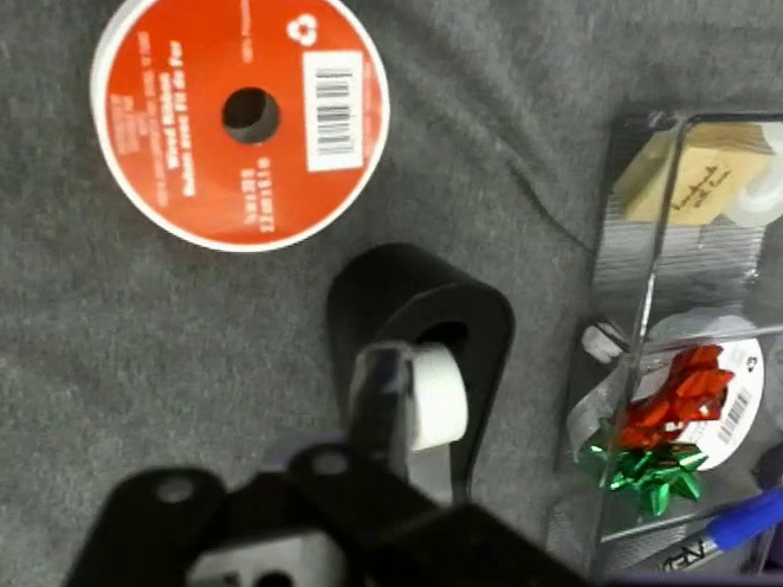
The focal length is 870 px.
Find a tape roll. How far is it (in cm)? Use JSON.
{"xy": [238, 85], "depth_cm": 29.2}
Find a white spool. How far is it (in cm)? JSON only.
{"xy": [775, 188], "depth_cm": 42.9}
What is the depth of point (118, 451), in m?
0.358
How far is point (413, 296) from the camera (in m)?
0.321
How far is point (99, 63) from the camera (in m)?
0.275
